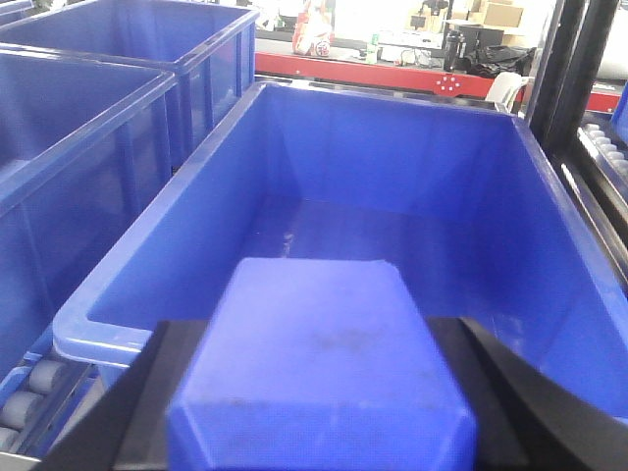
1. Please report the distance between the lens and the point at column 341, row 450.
Depth: 6.2 centimetres.
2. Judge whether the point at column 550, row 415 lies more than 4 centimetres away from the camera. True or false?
true
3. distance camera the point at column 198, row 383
It's 6.7 centimetres away.
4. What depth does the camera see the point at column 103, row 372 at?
It's about 28.4 centimetres away.
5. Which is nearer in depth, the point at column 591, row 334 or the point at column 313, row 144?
That's the point at column 591, row 334.
